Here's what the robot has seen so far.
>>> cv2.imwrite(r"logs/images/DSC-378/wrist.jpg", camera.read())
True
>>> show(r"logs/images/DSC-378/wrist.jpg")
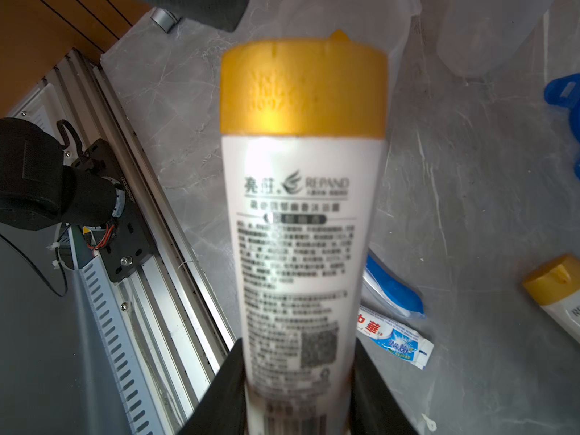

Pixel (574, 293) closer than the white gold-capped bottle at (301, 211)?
No
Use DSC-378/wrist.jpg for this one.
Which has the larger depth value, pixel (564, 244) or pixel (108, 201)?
Pixel (108, 201)
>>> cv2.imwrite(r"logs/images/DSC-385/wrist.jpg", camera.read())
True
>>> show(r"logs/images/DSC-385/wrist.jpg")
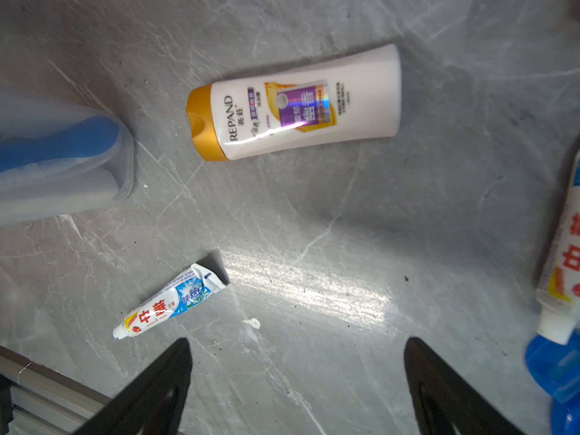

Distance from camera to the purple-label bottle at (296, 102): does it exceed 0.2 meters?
No
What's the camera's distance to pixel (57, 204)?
0.155 meters
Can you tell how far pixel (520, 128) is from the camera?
0.120 meters
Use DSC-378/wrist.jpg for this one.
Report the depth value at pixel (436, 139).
0.244 meters
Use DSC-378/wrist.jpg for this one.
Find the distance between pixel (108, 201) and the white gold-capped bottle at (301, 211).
0.350 meters
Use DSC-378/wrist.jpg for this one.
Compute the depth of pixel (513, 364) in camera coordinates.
0.197 meters
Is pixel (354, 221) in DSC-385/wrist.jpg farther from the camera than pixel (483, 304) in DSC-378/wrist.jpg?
No
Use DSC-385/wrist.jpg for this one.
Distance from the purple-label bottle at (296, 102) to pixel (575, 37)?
0.133 meters
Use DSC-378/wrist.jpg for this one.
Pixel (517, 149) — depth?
0.222 meters
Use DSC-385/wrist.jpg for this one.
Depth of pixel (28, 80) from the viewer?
0.209 meters
